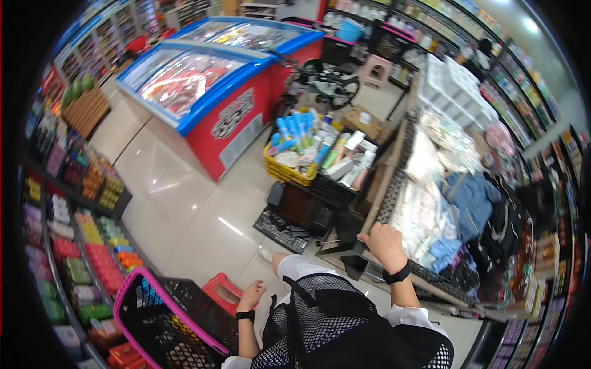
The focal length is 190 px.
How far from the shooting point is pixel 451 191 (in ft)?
1.70

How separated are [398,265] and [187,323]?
61.1 cm

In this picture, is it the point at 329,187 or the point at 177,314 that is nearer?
the point at 177,314

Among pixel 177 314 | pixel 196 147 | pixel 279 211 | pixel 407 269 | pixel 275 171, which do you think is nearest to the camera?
pixel 407 269

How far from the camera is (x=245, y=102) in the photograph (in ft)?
3.77

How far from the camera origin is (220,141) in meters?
1.16

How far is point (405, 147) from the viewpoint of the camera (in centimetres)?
74.8

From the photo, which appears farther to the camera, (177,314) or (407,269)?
(177,314)

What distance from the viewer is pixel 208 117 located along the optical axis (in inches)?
37.02

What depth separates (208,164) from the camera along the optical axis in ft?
3.81

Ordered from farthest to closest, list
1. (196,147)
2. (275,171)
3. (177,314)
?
(275,171) → (196,147) → (177,314)

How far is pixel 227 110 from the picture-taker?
1.04m

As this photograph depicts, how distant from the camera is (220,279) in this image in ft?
3.67

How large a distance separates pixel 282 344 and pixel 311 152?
120.0 cm

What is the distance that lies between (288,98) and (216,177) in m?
0.83

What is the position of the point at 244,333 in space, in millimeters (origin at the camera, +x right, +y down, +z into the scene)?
(-176, 400, 395)

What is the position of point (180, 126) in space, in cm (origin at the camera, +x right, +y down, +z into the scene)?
(-67.5, -34.0, 79.3)

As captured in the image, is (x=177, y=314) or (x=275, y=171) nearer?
(x=177, y=314)

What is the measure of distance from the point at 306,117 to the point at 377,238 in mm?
1111

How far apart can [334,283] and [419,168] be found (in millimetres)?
481

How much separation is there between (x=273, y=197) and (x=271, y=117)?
74.6cm

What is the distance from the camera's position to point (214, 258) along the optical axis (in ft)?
4.99

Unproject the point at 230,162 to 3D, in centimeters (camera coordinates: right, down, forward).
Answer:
(-61.5, -22.9, 141.3)
